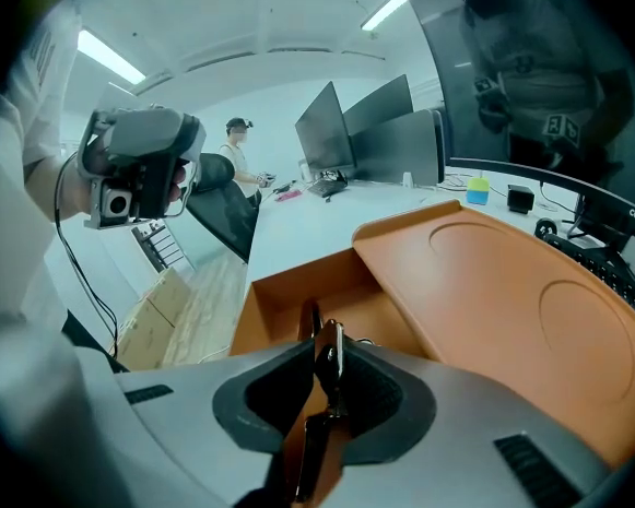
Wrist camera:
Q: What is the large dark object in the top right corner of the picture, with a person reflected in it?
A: A computer monitor
Q: Which one is more in the foreground, the point at (404, 280) or the point at (336, 268)?
A: the point at (404, 280)
Q: Work out which of the point at (266, 122) and the point at (438, 292) is closer to the camera.
A: the point at (438, 292)
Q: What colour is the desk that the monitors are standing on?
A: The desk is white.
Q: How far away from the viewer does the orange rectangular container near (303, 278) sit? A rough figure will do. Say it as you would aloud.
A: one hundred seventy millimetres
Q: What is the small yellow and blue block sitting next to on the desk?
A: It is sitting next to a small black cube-shaped object.
Q: Estimate the camera's range to the white desk near (303, 214). A rough figure will do. Say it as you would aloud.
A: five hundred ninety-two millimetres
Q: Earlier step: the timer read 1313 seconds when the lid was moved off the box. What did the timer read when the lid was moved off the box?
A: The timer read 1313 seconds.
